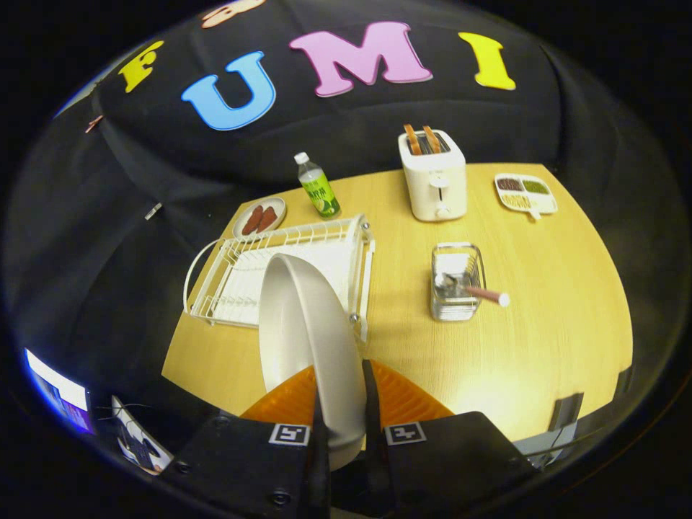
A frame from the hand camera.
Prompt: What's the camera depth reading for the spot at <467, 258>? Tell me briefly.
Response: Somewhere near 13.9 inches.

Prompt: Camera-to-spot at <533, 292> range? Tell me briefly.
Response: 12.0 inches, roughly.

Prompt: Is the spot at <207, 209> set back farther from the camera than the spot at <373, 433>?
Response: yes

